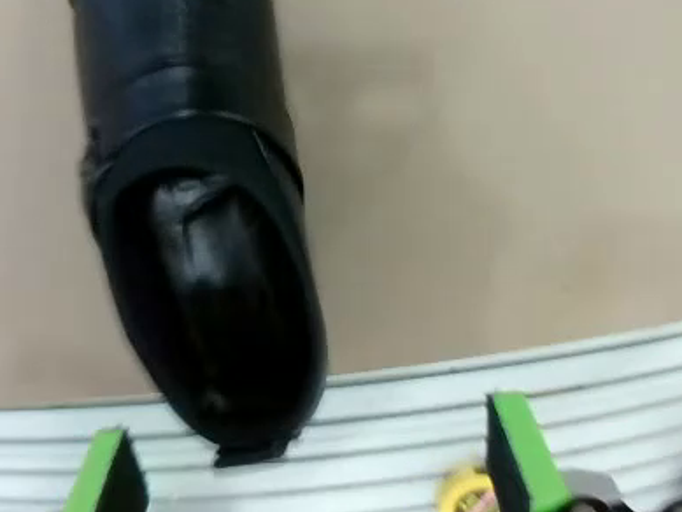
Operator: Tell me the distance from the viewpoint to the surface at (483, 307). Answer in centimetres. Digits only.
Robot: 30.7
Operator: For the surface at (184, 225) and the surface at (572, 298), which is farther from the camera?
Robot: surface at (572, 298)
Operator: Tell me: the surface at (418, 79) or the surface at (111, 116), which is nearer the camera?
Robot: surface at (111, 116)
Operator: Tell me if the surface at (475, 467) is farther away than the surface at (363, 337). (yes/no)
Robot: yes
